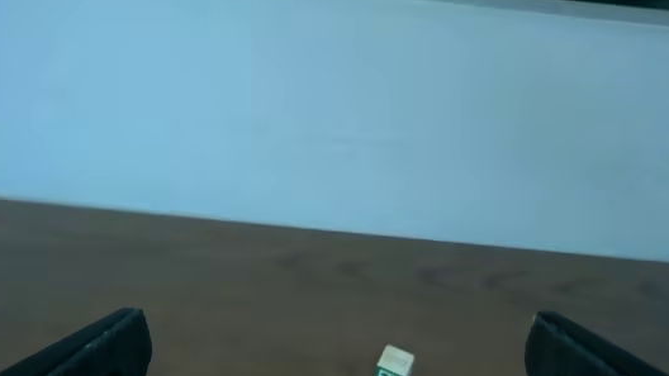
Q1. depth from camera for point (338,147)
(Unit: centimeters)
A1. 64.9

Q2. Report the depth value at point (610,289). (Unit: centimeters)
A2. 59.5

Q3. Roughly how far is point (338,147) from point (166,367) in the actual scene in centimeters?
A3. 38.5

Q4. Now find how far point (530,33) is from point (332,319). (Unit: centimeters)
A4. 48.1

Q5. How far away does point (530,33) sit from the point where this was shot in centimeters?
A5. 58.3

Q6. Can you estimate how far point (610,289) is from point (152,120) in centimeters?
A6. 73.1

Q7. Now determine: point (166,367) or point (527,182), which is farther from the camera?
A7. point (527,182)

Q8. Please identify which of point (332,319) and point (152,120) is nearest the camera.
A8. point (332,319)

